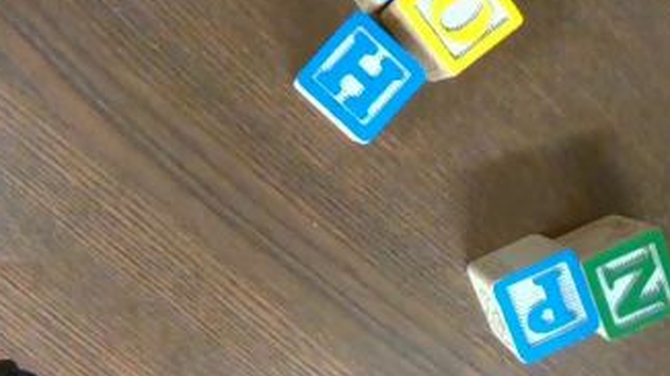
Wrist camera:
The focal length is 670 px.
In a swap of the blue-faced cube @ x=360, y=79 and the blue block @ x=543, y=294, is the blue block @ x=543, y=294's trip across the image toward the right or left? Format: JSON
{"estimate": "left"}
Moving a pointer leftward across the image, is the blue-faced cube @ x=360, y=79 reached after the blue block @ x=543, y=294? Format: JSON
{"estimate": "yes"}
